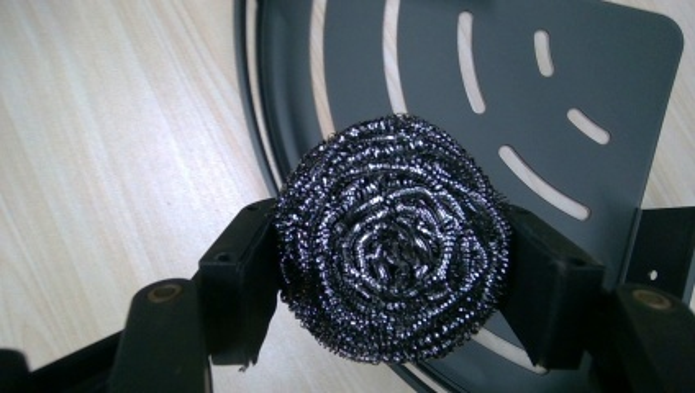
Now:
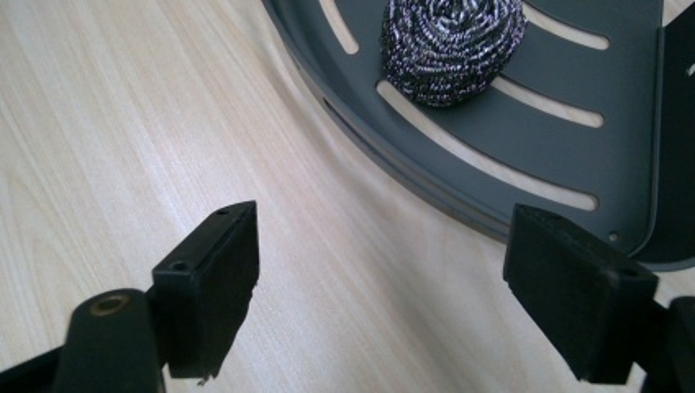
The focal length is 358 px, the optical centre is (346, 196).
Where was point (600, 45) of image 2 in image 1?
[581, 214]
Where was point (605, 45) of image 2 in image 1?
[585, 215]
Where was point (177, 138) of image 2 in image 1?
[168, 245]
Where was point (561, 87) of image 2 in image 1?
hidden
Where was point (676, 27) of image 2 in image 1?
[650, 222]
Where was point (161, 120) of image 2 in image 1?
[152, 224]
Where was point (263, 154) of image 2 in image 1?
hidden
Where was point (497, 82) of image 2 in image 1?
hidden
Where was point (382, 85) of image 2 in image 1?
hidden
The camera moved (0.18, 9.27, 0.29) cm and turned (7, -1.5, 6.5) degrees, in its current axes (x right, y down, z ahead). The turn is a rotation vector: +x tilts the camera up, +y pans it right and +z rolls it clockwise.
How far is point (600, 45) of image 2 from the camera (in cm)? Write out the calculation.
Match in image 1: (581, 214)
Lens distortion: small
Corrected for the turn = (581, 214) rotated by (-7, 1.5, -6.5) degrees = (600, 231)
Parallax in y = 231 - 45 = 186 px
Pixels from centre = 231 - 196 = 35 px
Depth = (focal length * move down - pixels from centre * move ahead) / parallax = (358 * 9.27 - 35 * 0.29) / 186 = (3318.66 - 10.15) / 186 = 3308.51 / 186 = 17.8 cm
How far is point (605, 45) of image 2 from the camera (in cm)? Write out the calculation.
Match in image 1: (585, 215)
Lens distortion: small
Corrected for the turn = (585, 215) rotated by (-7, 1.5, -6.5) degrees = (604, 231)
Parallax in y = 231 - 45 = 186 px
Pixels from centre = 231 - 196 = 35 px
Depth = (focal length * move down - pixels from centre * move ahead) / parallax = (358 * 9.27 - 35 * 0.29) / 186 = (3318.66 - 10.15) / 186 = 3308.51 / 186 = 17.8 cm
